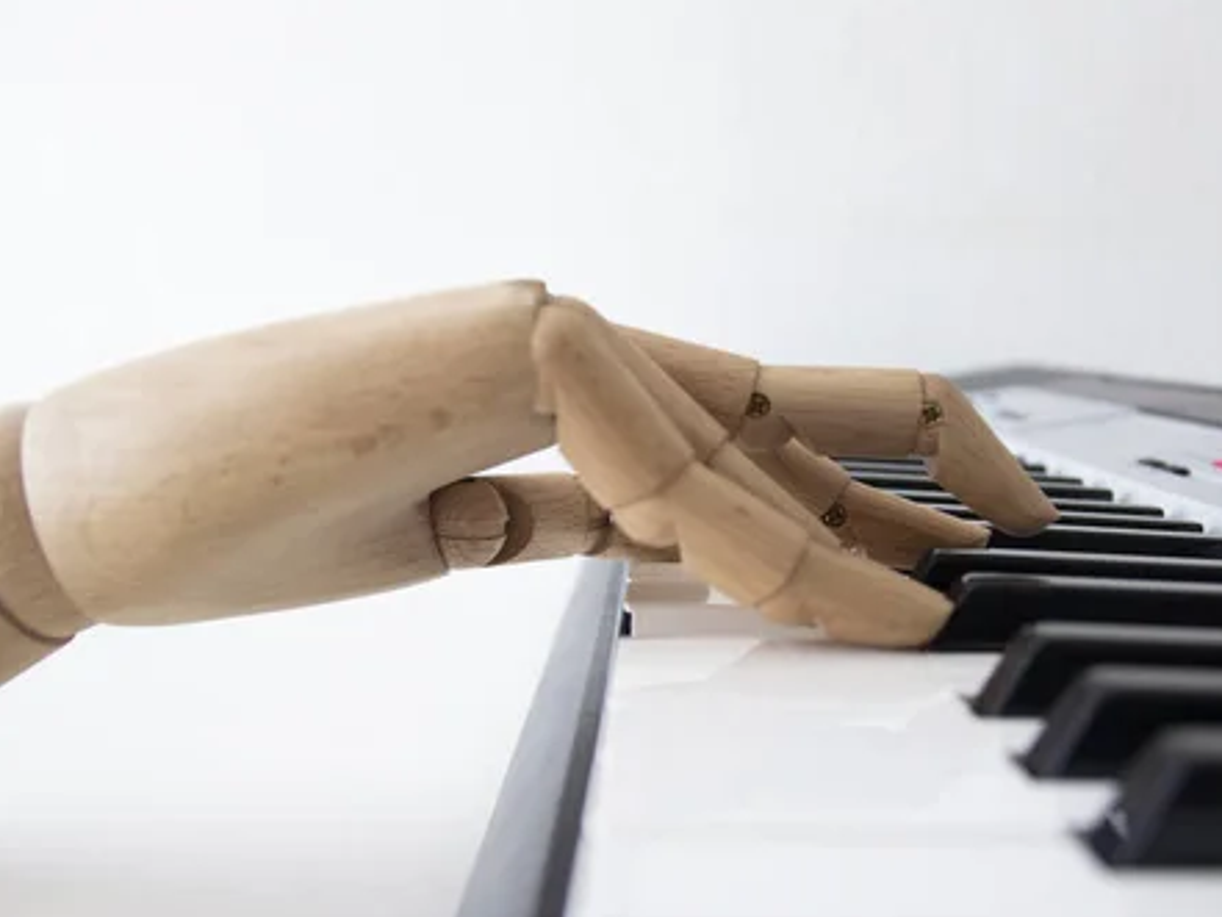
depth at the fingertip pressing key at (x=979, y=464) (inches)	10.6
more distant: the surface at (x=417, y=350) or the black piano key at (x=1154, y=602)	black piano key at (x=1154, y=602)
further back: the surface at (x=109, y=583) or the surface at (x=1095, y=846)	surface at (x=109, y=583)
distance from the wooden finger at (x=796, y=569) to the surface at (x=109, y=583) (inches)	4.8
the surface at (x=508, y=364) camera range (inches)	8.1
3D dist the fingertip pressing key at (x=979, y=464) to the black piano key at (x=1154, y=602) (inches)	1.8
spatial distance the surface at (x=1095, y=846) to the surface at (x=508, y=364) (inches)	4.6
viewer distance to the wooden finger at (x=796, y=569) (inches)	8.8
